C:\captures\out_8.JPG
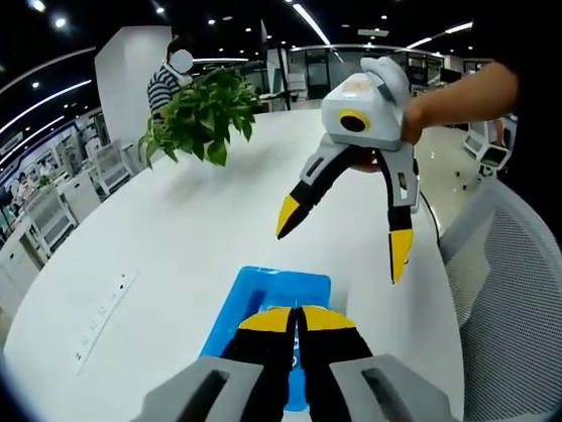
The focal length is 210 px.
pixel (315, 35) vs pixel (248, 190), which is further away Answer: pixel (315, 35)
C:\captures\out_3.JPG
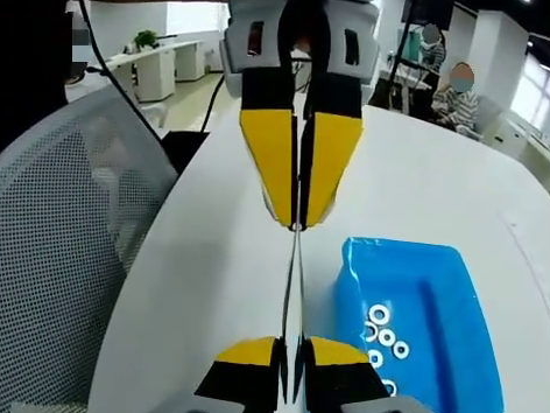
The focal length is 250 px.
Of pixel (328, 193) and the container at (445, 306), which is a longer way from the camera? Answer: the container at (445, 306)
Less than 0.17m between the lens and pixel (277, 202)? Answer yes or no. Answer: yes
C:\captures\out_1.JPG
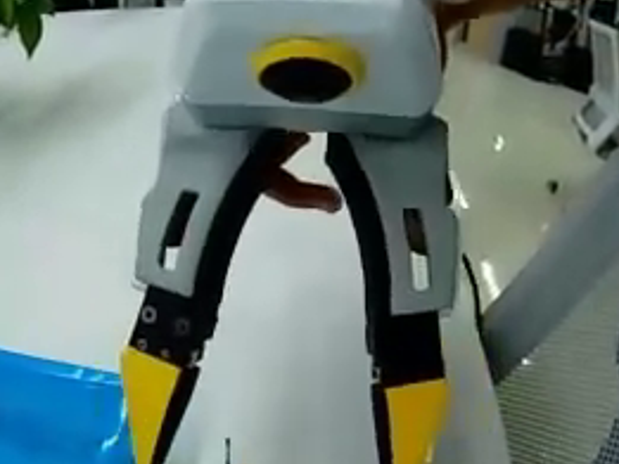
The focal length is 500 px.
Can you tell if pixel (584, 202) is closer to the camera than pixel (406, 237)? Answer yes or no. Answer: no
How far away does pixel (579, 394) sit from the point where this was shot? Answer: 0.26m
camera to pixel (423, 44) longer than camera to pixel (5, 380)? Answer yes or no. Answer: no
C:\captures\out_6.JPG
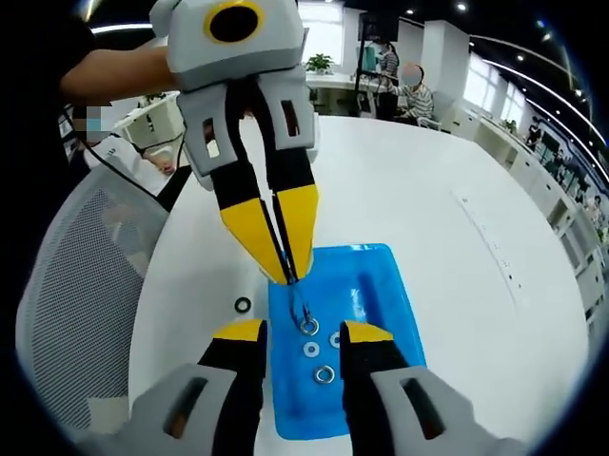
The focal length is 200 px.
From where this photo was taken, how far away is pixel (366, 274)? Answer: 0.22m
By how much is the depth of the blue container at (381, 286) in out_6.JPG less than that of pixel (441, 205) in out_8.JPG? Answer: 1.30m
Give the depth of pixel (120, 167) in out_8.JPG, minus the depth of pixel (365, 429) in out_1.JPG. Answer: 1.82m
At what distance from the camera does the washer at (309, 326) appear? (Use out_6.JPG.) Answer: 0.19m
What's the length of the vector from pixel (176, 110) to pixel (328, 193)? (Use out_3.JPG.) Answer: 2.93m
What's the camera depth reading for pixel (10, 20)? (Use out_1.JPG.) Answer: 0.46m
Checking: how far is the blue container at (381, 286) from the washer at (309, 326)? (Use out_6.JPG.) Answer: 0.09m
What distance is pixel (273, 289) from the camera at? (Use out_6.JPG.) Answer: 0.17m
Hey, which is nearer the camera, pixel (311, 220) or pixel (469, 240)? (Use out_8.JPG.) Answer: pixel (469, 240)
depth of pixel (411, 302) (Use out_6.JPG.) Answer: 0.21m
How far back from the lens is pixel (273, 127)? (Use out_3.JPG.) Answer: 0.09m
